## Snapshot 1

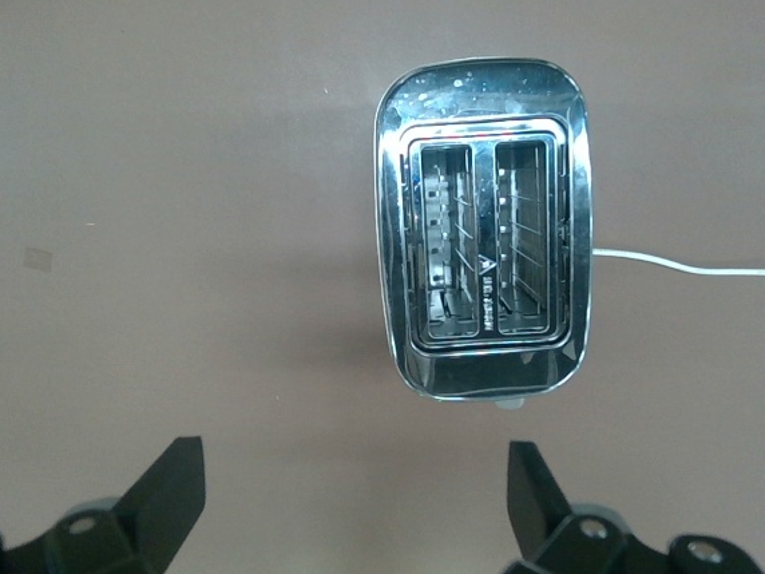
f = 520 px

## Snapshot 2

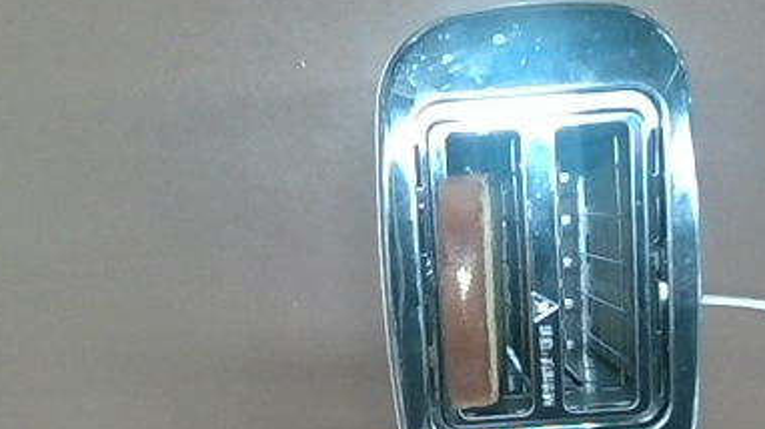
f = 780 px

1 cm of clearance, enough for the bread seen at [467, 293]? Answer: no
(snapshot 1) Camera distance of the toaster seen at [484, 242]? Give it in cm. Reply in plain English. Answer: Around 37.5 cm.
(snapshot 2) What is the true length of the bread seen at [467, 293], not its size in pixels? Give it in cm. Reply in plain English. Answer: It's about 10.3 cm long.
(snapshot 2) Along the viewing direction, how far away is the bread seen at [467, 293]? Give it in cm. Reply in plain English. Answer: 32.5 cm or so.
